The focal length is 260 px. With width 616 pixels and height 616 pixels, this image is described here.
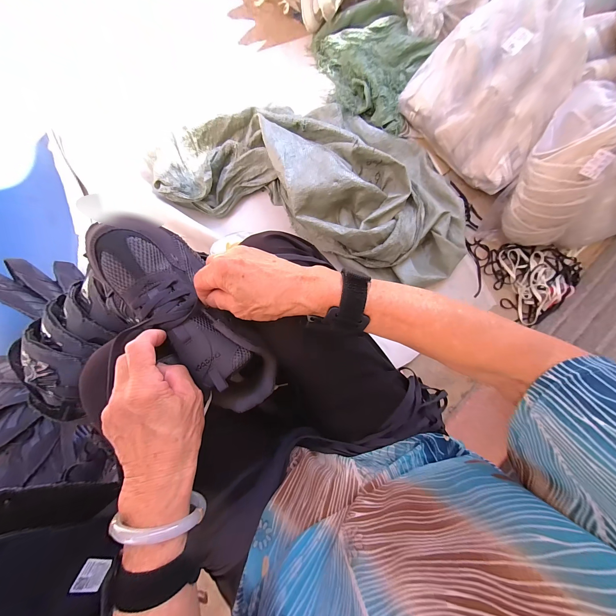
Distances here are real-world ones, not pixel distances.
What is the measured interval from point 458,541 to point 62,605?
0.365 m

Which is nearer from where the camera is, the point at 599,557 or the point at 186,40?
the point at 599,557

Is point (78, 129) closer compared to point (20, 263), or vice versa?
point (20, 263)

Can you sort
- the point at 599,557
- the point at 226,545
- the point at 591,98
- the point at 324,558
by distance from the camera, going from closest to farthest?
the point at 599,557
the point at 324,558
the point at 226,545
the point at 591,98

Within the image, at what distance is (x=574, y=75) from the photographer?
66.0 cm

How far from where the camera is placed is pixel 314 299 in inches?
8.22

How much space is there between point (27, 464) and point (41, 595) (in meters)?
0.358

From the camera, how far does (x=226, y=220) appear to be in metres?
0.748

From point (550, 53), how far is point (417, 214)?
19.14 inches

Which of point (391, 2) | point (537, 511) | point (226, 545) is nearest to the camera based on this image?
point (537, 511)

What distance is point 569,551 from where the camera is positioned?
0.151m

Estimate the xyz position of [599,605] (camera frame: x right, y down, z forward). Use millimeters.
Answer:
(147, 151, 132)

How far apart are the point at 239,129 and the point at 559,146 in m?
0.804

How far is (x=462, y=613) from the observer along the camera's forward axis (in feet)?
0.522

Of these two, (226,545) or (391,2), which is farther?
(391,2)

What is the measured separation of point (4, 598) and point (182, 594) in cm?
16.5

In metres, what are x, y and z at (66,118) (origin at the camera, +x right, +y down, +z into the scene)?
(-0.597, -0.470, 0.646)

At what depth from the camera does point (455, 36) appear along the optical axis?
70.1cm

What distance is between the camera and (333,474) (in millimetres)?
298

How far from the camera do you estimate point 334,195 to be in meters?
0.640

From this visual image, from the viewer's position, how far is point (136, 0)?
87.9 centimetres

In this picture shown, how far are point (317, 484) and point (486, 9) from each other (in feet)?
3.747

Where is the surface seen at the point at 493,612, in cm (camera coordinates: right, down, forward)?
(11.0, 18.0, 15.5)
